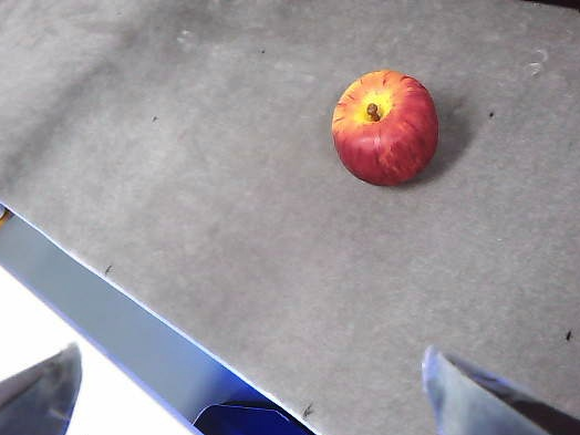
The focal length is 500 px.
> What's the approach distance from the fingertips to the apple at 384,121? Measure in centimetres.
Estimated 21.9 cm.
> Could you tell me the side and height adjustment to line the gripper up with the apple at 384,121? Measure in centimetres.
8.3 cm right and 4.2 cm up.
